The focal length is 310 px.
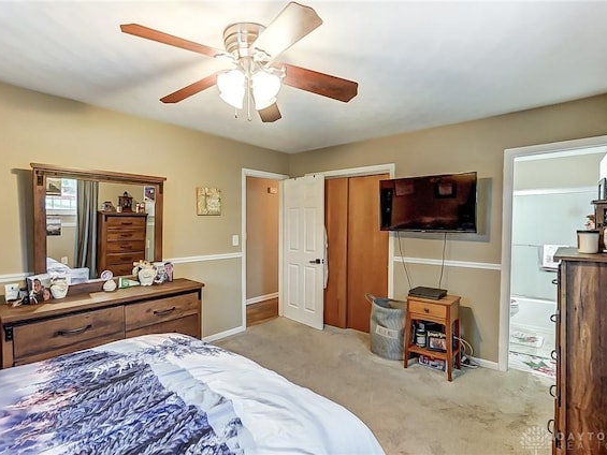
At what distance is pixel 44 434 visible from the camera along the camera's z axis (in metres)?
0.95

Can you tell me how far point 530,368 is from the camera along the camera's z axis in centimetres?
310

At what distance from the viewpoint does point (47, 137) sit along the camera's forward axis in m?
2.48

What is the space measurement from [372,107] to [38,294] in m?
3.08

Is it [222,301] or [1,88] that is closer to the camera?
[1,88]

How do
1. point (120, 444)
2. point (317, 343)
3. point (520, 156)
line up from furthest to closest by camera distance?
point (317, 343) → point (520, 156) → point (120, 444)

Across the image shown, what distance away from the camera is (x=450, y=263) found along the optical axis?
3.32 m

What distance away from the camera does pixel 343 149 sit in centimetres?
411

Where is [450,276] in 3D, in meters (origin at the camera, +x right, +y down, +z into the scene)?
(1.54, 0.51, 3.32)

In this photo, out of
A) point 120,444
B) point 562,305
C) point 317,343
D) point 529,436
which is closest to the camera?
point 120,444

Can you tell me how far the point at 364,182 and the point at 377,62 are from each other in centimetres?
212

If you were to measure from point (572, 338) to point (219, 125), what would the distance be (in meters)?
3.22

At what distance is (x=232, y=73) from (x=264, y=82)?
0.54ft

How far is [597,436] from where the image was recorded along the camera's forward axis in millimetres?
1505

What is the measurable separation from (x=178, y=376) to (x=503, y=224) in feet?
9.89

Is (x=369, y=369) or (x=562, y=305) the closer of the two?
(x=562, y=305)

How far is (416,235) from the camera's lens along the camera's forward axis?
3.54 metres

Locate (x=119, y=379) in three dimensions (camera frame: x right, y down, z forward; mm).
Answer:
(-759, 627, 1269)

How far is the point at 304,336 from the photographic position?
3.89 m

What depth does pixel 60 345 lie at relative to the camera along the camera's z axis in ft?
7.05

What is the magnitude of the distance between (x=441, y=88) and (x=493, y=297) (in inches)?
79.6

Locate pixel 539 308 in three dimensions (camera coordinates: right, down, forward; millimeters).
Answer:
(3221, 1105, 4349)

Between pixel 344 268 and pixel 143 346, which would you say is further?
pixel 344 268
